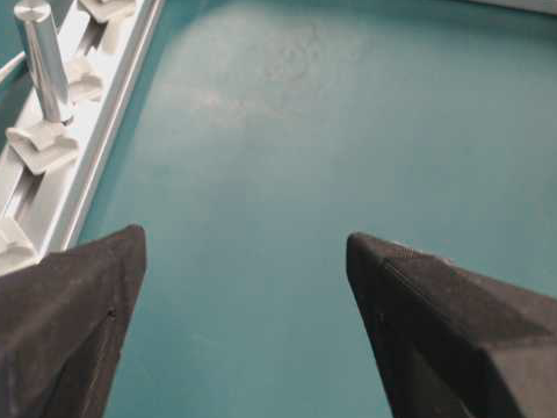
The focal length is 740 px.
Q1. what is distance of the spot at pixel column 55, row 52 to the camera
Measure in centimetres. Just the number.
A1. 24.9

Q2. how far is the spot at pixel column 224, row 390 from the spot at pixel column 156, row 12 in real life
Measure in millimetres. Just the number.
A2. 183

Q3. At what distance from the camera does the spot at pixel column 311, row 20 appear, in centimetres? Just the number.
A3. 36.4

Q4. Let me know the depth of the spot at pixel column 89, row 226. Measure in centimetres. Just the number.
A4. 28.8

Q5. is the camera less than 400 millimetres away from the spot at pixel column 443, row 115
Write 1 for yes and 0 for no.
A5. 1

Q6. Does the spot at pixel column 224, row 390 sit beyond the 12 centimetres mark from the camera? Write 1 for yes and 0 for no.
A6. 1

